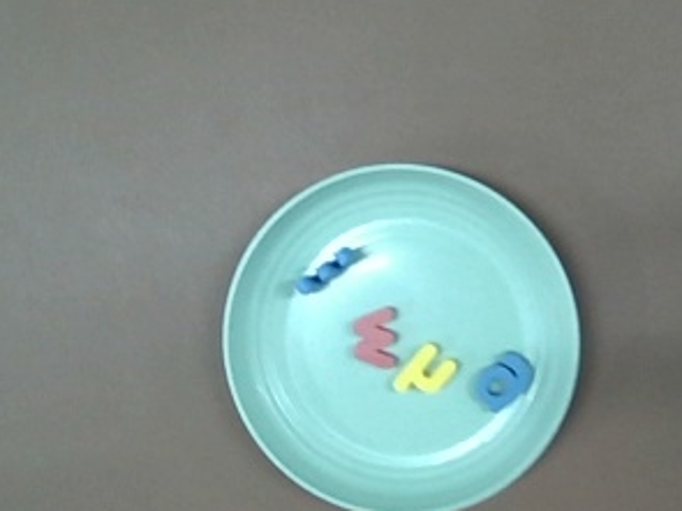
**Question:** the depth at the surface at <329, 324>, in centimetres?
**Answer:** 52.3 centimetres

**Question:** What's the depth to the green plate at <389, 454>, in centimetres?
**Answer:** 52.1 centimetres

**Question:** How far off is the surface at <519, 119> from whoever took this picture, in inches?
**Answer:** 20.0 inches

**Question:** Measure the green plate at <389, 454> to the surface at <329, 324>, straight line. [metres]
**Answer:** 0.084 metres

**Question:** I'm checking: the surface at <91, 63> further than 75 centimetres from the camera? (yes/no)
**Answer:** no

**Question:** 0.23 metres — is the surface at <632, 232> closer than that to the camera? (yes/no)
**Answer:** no

